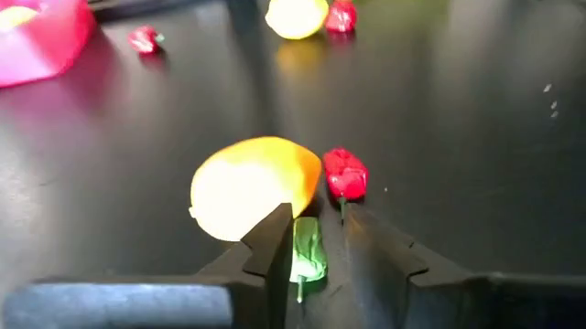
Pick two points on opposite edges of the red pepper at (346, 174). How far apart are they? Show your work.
True size ≈ 3.7 cm
Opposite edges: (334, 149), (357, 198)
Apparent size = √((357 - 334)² + (198 - 149)²) = 54 px
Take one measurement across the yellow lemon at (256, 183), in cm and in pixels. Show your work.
True size ≈ 8.3 cm
Opposite edges: (190, 210), (319, 158)
Apparent size = √((319 - 190)² + (210 - 158)²) = 139 px
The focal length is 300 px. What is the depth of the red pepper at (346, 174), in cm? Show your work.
Depth = focal length · true size / apparent size = 300 · 3.7 / 54 = 20.6 cm
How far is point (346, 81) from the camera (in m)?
0.29
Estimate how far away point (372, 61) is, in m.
0.30
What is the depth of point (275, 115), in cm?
26.9
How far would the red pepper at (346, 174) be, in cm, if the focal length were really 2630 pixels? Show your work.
Depth = focal length · true size / apparent size = 2630 · 3.7 / 54 = 180.2 cm
